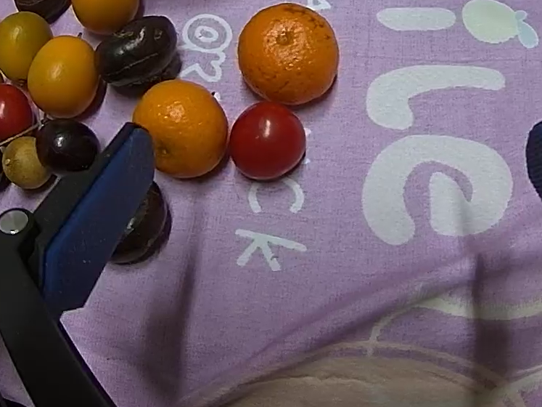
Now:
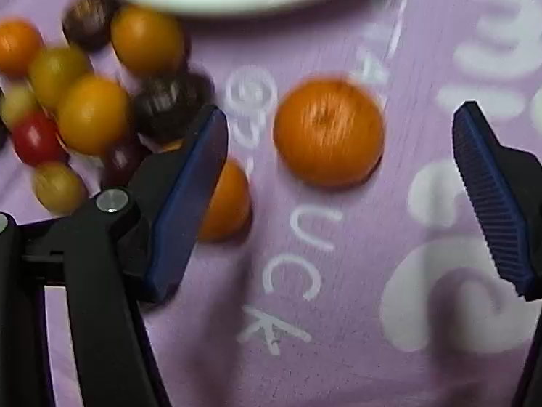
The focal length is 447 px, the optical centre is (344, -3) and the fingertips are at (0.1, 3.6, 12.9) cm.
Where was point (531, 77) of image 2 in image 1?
out of view
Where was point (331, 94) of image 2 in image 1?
[287, 18]
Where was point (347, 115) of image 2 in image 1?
[304, 36]
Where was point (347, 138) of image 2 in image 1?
[308, 51]
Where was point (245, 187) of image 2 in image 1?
[220, 116]
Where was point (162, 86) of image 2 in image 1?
[125, 34]
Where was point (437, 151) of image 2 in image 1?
[387, 65]
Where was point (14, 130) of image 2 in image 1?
out of view
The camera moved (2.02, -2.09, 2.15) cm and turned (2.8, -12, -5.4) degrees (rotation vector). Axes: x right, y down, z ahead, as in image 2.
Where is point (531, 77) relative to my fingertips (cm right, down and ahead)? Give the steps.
Match in image 1: out of view, so can't triangulate
Depth: about 20.2 cm
Right of the camera: about 9.1 cm
Down from the camera: about 3.9 cm
From the fingertips = (right, down, depth) - fingertips = (9.1, 3.9, 20.2) - (0.1, 3.6, 12.9) = (9.0, 0.3, 7.3) cm
If I closed now, would that point be between the fingertips? no
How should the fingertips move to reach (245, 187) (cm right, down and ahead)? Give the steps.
Match in image 1: (220, 116)
Lens distortion: too large to triangulate
Depth: about 15.5 cm
Right of the camera: about -3.7 cm
Down from the camera: about 7.2 cm
From the fingertips = (right, down, depth) - fingertips = (-3.7, 7.2, 15.5) - (0.1, 3.6, 12.9) = (-3.8, 3.6, 2.6) cm
If I closed now, would that point be between the fingertips? no
